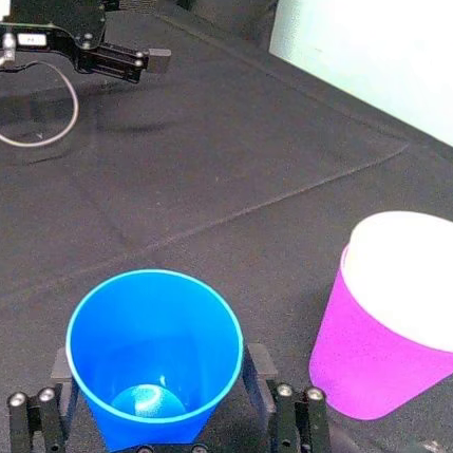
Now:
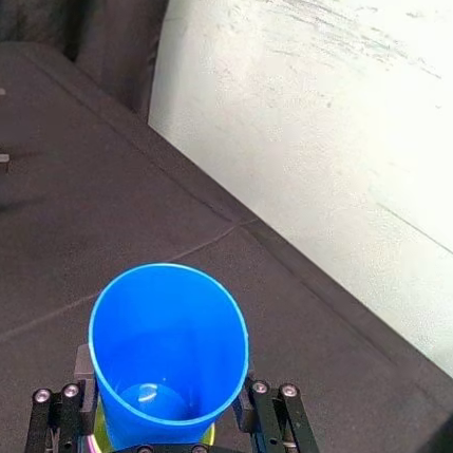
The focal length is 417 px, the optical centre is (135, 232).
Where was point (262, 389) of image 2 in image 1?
on the gripper
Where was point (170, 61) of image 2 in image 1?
[285, 14]
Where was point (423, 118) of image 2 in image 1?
out of view
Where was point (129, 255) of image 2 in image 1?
[293, 168]
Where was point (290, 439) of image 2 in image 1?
on the gripper
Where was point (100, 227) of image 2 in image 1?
[255, 144]
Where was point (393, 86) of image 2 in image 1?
out of view
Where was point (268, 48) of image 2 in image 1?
out of view
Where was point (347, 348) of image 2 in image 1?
out of view
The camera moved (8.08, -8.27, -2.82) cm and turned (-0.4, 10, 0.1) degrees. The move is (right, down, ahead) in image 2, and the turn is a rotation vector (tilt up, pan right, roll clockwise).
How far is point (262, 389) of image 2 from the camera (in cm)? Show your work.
In image 1: it moves with the camera, so can't triangulate
Estimated depth: about 15.8 cm
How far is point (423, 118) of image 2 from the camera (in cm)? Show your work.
In image 1: out of view, so can't triangulate
Estimated depth: about 54.3 cm
